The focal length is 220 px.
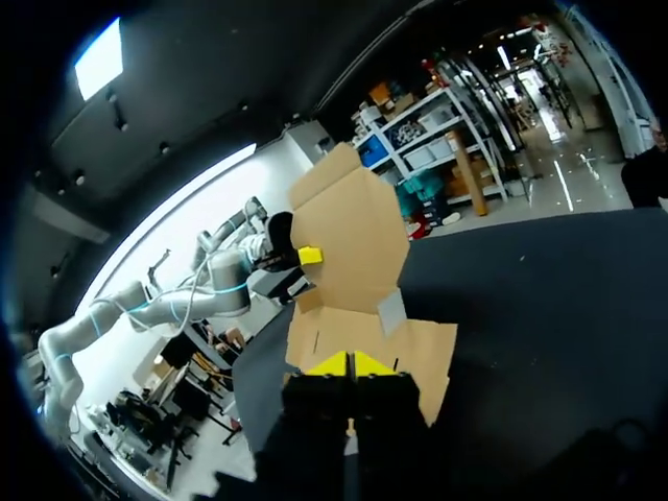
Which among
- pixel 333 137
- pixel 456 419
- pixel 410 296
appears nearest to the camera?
pixel 456 419

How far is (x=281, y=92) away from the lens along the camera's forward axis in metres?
2.727

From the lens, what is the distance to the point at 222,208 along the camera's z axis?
280.5cm

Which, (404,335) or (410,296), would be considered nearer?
(404,335)

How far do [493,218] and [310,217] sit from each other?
218.7 centimetres

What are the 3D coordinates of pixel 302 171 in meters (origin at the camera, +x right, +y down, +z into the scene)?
(-0.831, -1.701, 3.538)

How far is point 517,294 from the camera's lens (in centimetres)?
25.4

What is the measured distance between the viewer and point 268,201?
322.0 cm

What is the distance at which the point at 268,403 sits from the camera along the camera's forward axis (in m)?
0.392

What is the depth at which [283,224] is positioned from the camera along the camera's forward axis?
0.410m

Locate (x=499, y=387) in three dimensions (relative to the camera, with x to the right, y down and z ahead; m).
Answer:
(0.167, 0.133, 0.174)

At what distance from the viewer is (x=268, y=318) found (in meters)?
2.745

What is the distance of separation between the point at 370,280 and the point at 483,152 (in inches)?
95.17

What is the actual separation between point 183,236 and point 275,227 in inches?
121.09

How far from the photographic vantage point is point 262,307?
2.717 metres

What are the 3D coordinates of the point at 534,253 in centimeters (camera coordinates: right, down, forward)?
(32.6, -2.6, 28.1)

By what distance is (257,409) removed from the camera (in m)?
0.391

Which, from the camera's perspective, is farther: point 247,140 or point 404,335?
point 247,140

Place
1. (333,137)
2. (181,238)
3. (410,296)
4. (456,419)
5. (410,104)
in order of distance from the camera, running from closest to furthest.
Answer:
(456,419)
(410,296)
(410,104)
(181,238)
(333,137)

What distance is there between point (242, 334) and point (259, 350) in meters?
2.555

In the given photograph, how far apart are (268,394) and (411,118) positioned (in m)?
3.047

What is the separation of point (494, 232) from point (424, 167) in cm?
239.2

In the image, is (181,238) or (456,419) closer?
(456,419)
